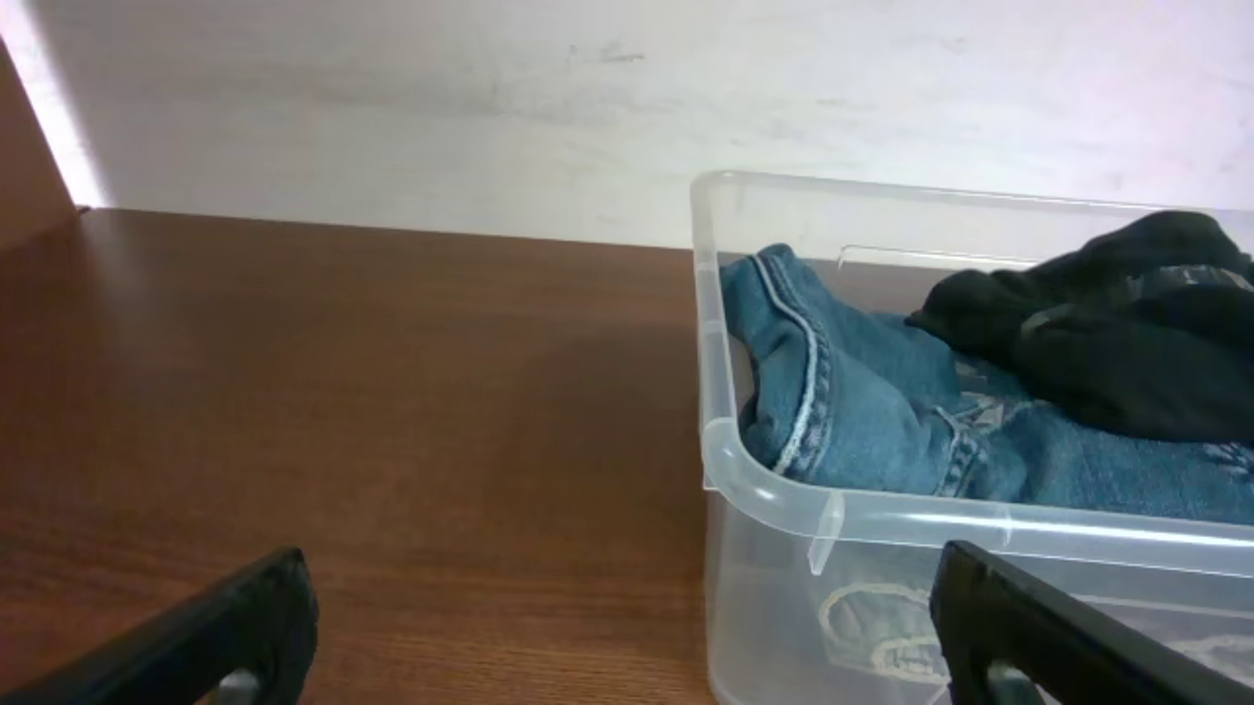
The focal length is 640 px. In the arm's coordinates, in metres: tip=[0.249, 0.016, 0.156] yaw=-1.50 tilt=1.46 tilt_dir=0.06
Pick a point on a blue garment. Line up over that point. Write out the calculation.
Blue garment: at (882, 412)
Where the gripper would land: below the image
Gap right in the image: about 0.089 m
Gap up in the image: about 0.107 m
Image right, in the arm's axes = (cos(yaw), sin(yaw)) = (cos(-1.50), sin(-1.50)) = (0.071, -0.997)
Image up, in the arm's axes = (-sin(yaw), cos(yaw)) = (0.997, 0.071)
Move = gap right * image right + gap up * image up = 0.089 * (0.071, -0.997) + 0.107 * (0.997, 0.071) = (0.113, -0.081) m
New position = tip + move = (0.249, 0.016) + (0.113, -0.081) = (0.362, -0.065) m
Distance to move = sqrt(0.113^2 + (-0.081)^2) = 0.139 m
Lined up before moving (within 0.02 m)? 0.139 >= 0.02, so no
